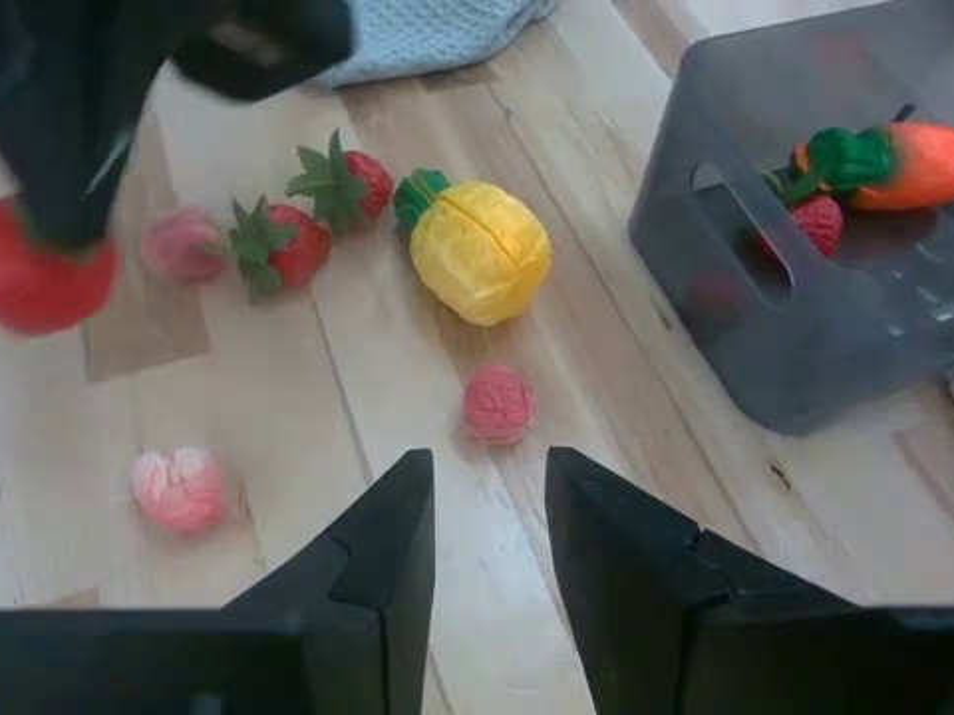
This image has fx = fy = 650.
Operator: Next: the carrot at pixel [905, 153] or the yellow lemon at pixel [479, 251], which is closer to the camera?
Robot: the yellow lemon
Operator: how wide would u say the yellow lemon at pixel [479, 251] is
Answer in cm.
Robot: approx. 4.6 cm
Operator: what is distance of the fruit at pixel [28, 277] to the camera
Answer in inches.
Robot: approx. 6.2 in
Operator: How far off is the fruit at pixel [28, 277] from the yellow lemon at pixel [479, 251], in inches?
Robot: approx. 5.5 in
